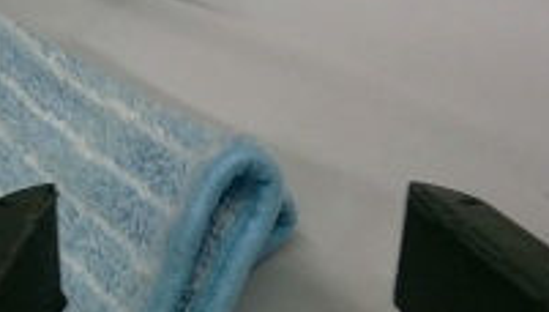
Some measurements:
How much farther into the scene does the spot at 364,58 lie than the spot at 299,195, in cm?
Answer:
2.8
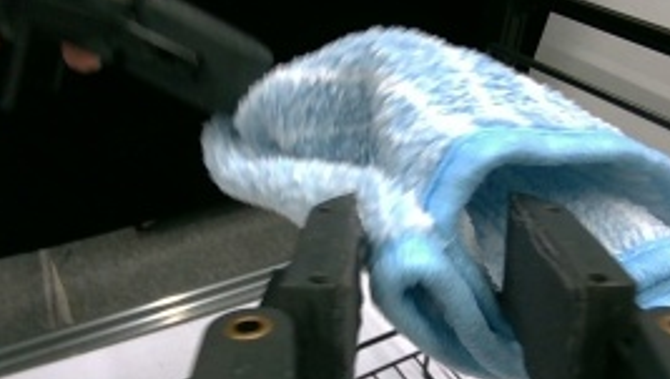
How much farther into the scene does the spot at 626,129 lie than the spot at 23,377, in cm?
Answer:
98.9
